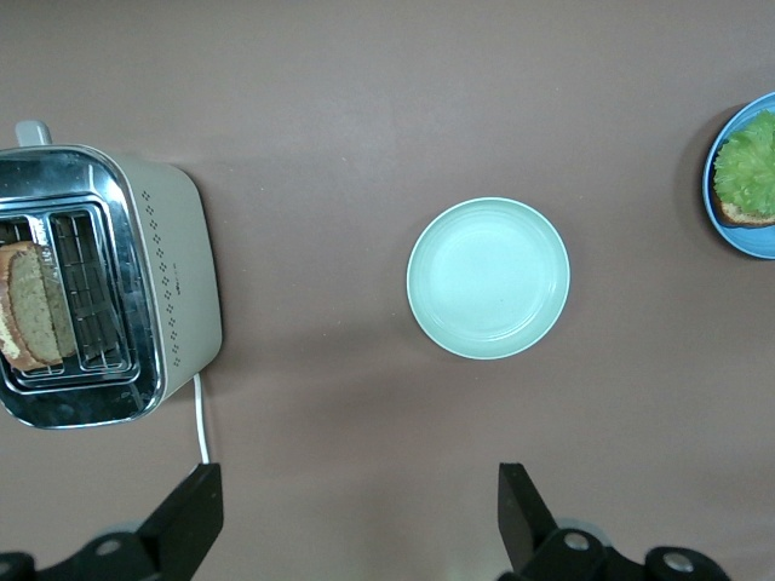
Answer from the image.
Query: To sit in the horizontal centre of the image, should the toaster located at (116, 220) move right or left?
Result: right
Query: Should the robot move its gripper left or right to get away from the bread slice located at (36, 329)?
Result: right
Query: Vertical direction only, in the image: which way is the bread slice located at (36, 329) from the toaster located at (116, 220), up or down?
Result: down
